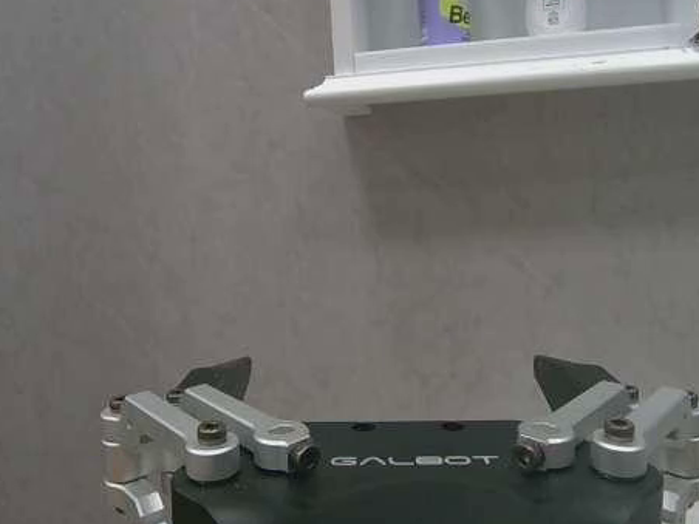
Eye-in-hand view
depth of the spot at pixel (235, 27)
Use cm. 58.5 cm.
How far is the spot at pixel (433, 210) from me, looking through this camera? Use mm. 574 mm.
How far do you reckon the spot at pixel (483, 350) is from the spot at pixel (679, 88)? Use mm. 297 mm.
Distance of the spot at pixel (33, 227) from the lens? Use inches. 26.3 in.
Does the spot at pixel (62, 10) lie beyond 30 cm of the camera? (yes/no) Yes.
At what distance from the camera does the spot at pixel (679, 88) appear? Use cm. 50.8 cm.
